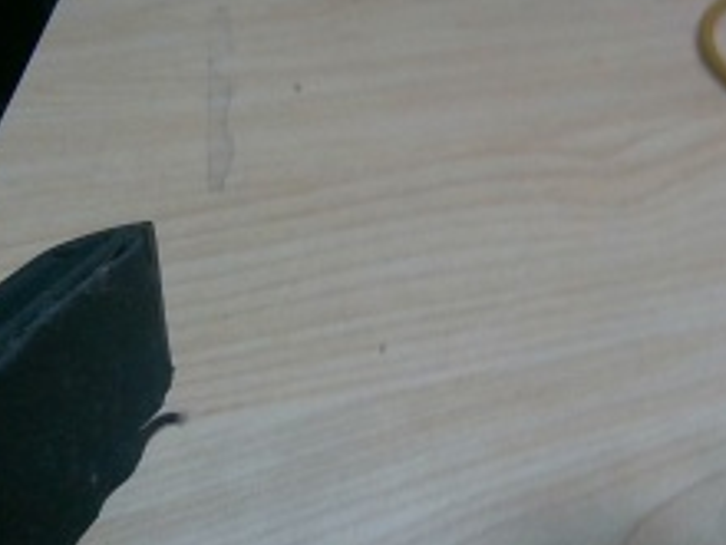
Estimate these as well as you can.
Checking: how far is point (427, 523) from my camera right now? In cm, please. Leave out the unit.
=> 13.9
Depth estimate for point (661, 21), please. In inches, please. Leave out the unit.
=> 11.2
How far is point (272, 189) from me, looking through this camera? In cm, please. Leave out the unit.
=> 22.7
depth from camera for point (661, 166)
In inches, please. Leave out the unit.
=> 8.3
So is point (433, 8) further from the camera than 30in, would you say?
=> No.
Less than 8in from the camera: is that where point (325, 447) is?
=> Yes.
